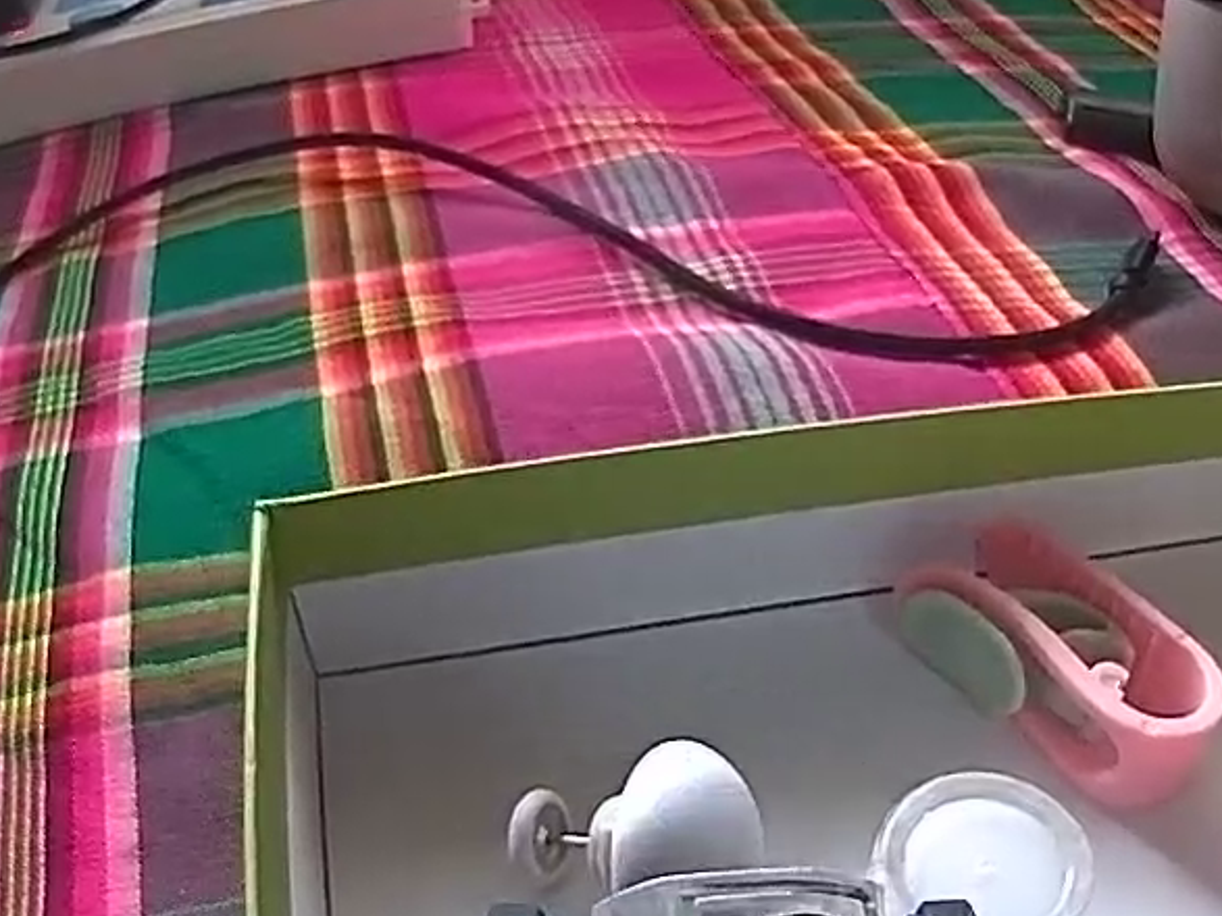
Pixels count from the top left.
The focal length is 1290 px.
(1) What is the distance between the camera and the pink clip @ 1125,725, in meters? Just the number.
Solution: 0.163
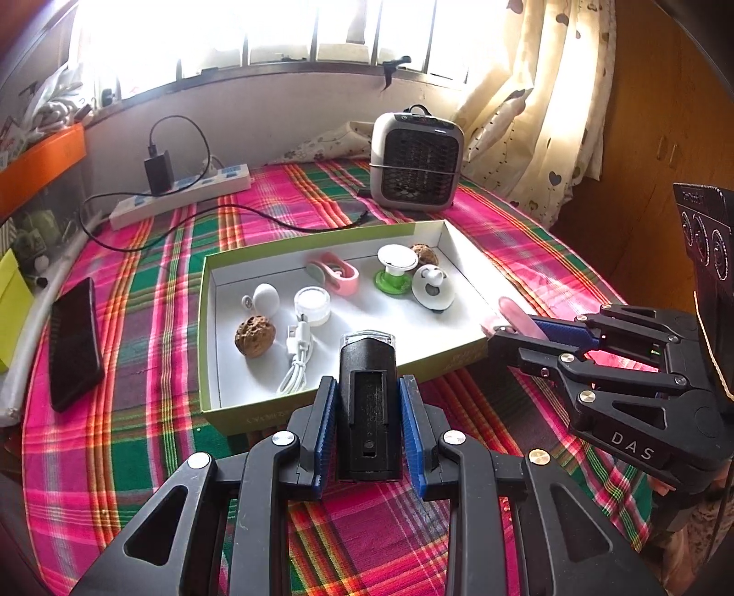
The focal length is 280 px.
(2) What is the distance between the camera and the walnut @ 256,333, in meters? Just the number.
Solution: 0.174
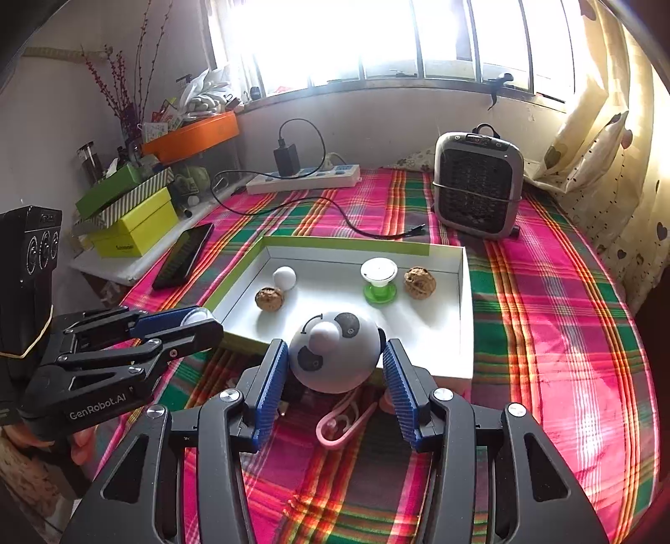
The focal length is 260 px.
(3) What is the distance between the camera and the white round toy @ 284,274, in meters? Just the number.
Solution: 0.271
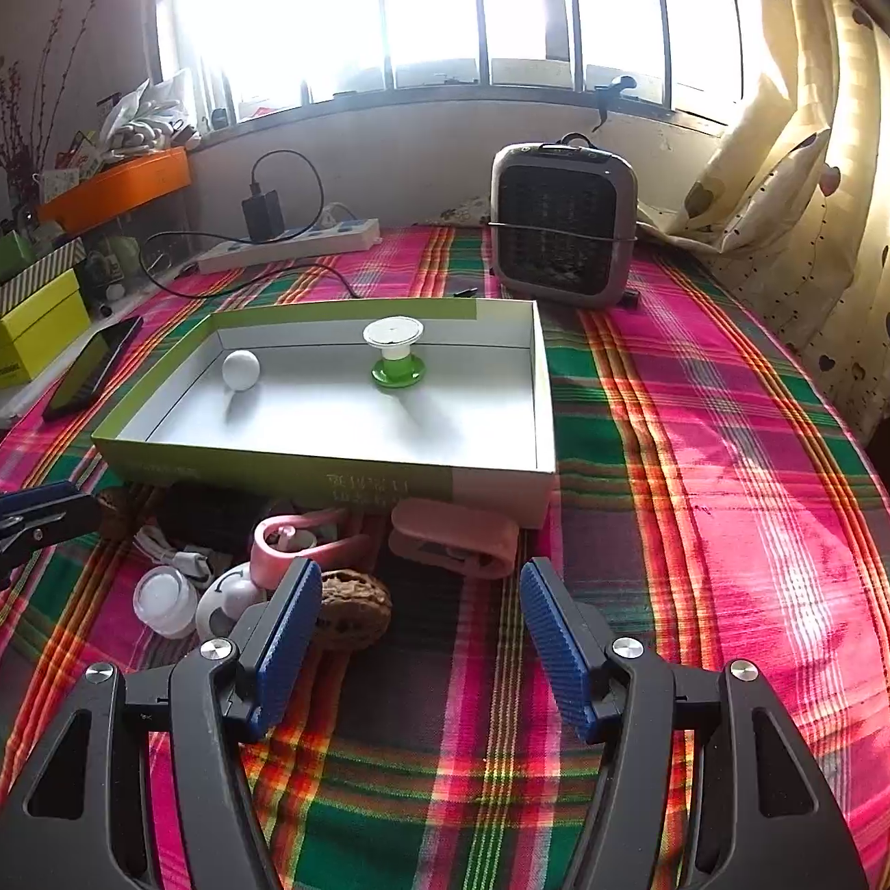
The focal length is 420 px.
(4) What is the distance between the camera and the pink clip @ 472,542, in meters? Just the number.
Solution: 0.145
